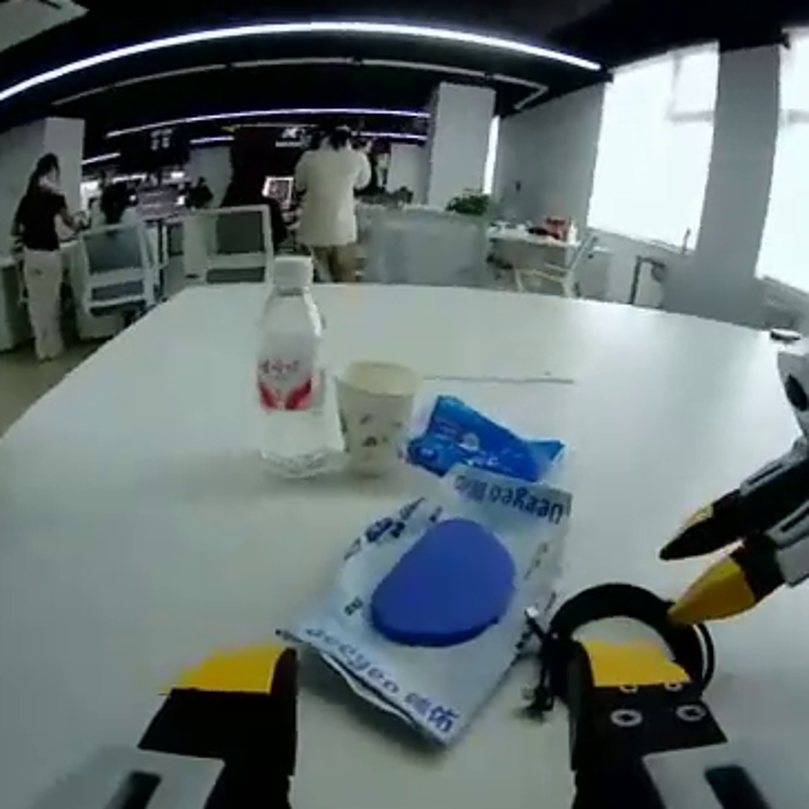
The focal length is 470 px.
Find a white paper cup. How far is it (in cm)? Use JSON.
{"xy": [381, 447], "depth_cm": 37.8}
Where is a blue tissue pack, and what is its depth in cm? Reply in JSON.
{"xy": [445, 592], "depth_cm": 27.5}
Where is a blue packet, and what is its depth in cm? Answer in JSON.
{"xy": [458, 436], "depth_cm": 43.5}
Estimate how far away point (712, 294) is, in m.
2.608
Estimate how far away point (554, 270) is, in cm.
323.1
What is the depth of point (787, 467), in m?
0.225
